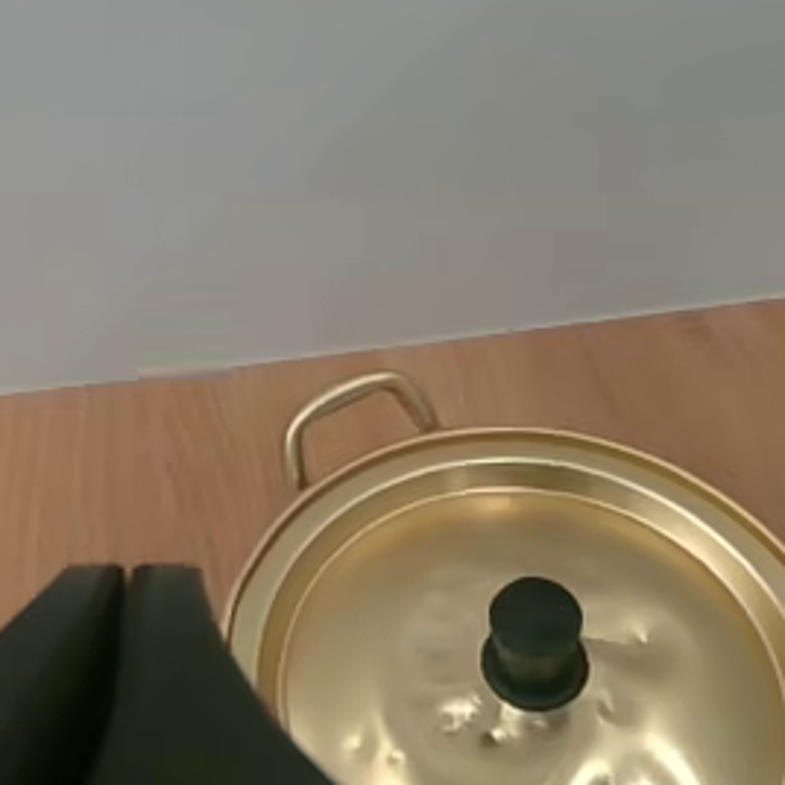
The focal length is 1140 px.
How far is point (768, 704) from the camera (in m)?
0.293
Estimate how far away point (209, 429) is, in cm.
47.6
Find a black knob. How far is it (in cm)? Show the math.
Position in the image: (534, 657)
Edges: (534, 578), (534, 710)
Apparent size = 710 - 578 = 132 px
Real size ≈ 3.4 cm
Distance from the camera = focal length × real size / apparent size = 1140 × 3.4 / 132 = 29.4 cm
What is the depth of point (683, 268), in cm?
47.9
